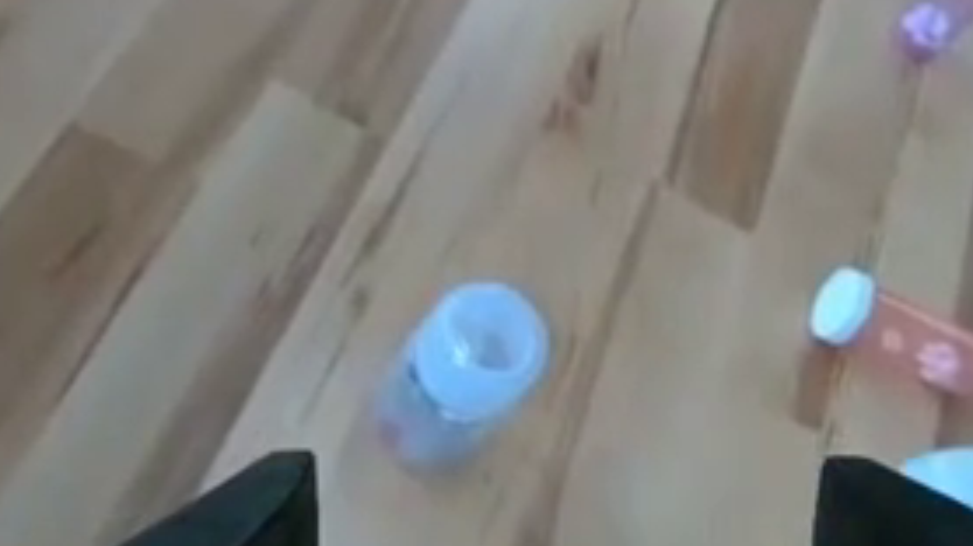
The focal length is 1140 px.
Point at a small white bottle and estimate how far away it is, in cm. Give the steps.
Position in the image: (467, 372)
Endpoints: (409, 336), (508, 415)
Apparent size = √((508 − 409)² + (415 − 336)²) = 127 px
Physical size ≈ 3.3 cm
Distance from the camera = focal length × physical size / apparent size = 1140 × 3.3 / 127 = 29.6 cm
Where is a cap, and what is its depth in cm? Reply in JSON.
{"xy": [848, 288], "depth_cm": 40.1}
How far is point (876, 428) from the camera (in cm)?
39.9
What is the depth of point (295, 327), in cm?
34.1
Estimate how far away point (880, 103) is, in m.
0.475
